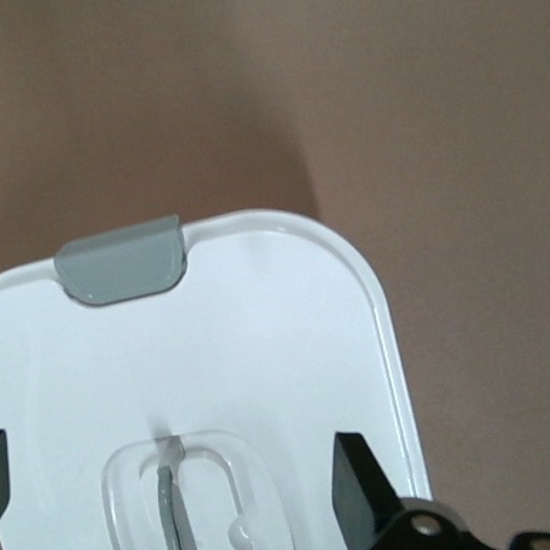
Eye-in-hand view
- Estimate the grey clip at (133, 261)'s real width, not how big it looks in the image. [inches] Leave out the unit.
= 1.3
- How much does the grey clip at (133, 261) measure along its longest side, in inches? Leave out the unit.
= 2.5
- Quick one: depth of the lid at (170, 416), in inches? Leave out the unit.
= 11.1
